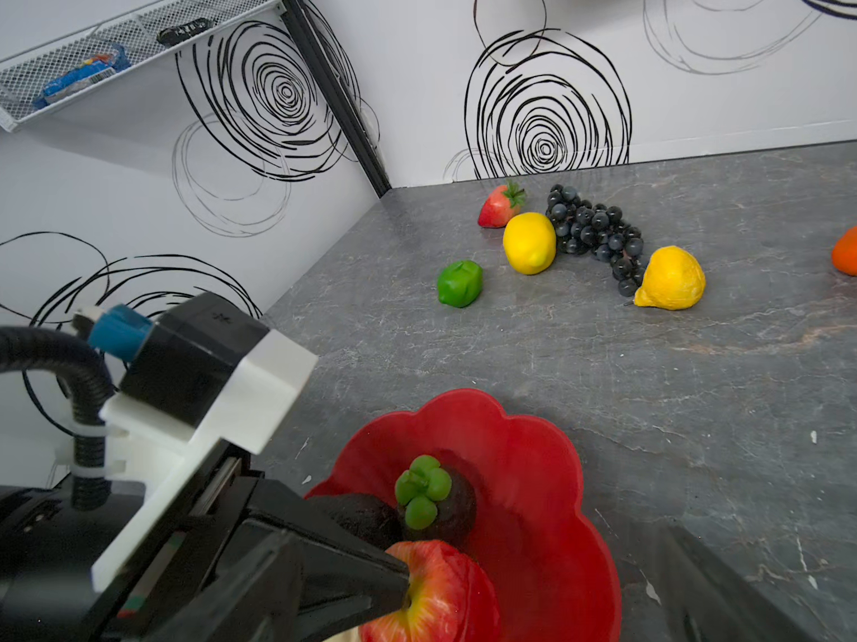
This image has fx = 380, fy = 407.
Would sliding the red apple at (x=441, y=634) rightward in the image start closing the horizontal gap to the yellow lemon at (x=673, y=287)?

yes

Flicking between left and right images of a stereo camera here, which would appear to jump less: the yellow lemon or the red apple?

the yellow lemon

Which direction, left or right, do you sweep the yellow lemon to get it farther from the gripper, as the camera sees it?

right

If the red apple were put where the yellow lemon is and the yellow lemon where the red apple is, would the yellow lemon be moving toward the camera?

yes

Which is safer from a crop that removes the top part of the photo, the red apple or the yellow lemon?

the red apple

